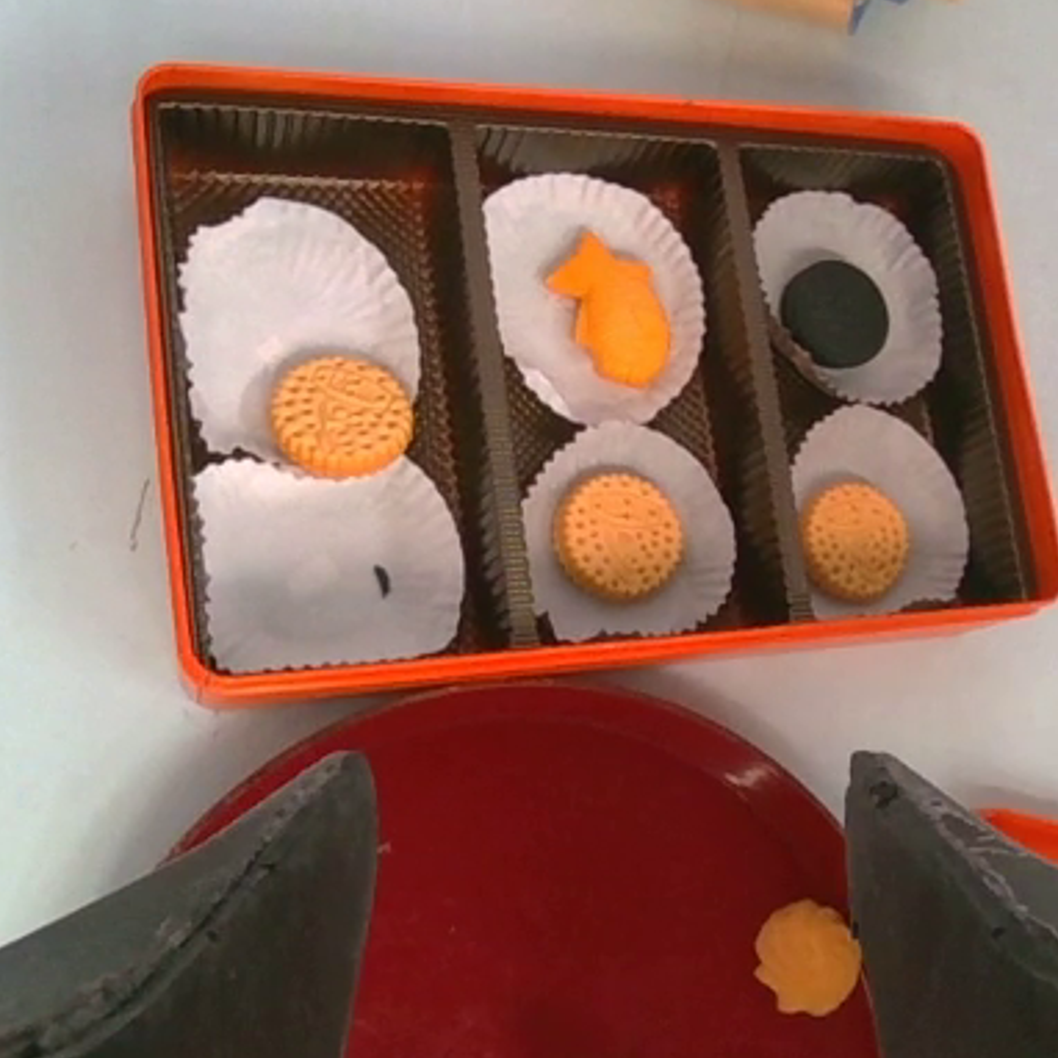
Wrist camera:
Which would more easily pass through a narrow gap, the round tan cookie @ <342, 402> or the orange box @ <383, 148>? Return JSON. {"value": "the round tan cookie"}
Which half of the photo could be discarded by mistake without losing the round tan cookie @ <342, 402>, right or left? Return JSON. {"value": "right"}
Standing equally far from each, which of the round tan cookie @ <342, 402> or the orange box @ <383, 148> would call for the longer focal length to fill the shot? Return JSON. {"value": "the round tan cookie"}
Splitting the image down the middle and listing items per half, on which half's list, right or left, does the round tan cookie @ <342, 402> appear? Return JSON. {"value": "left"}
